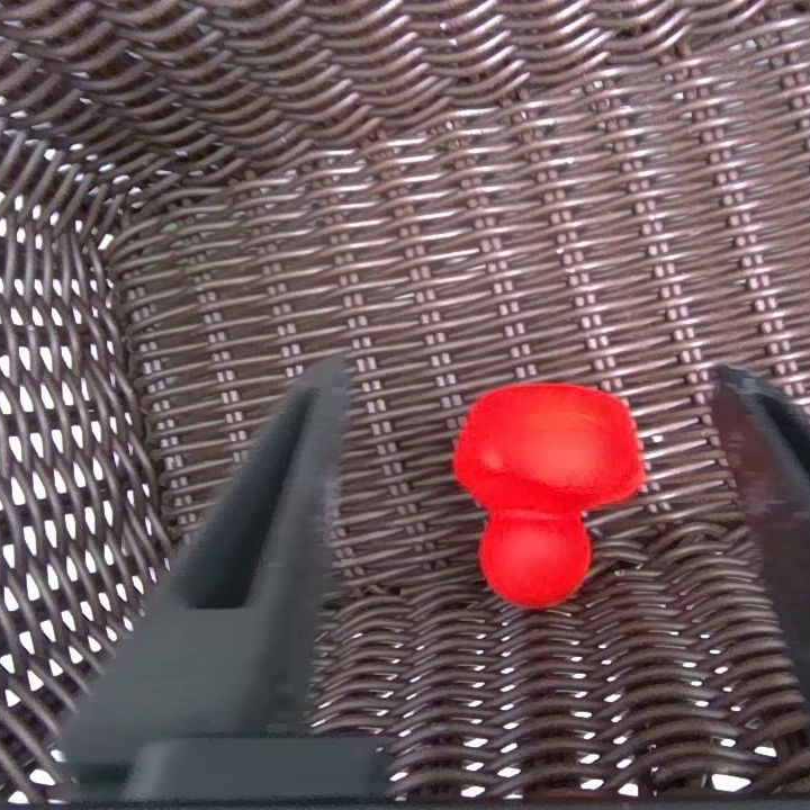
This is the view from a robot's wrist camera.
Q1. In this image, is the red rubber duck narrower than 4 inches? Write 1 for yes and 0 for no.
A1. 1

Q2. which of the dark basket and the red rubber duck does the camera see from farther away
A2. The dark basket is further away.

Q3. What distance is there between the dark basket located at (118,204) and the red rubber duck located at (548,442), in inches?
A3. Looks like 6 inches.

